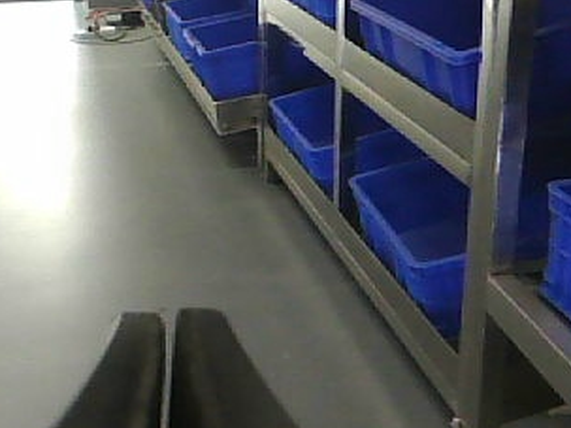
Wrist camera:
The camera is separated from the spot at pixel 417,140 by 163 cm.
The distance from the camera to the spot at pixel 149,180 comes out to 276 cm.
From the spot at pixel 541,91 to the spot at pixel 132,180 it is 158 cm.
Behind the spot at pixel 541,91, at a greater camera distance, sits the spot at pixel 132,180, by 134 cm.
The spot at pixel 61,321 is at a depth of 201 cm.
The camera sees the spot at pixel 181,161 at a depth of 290 cm.
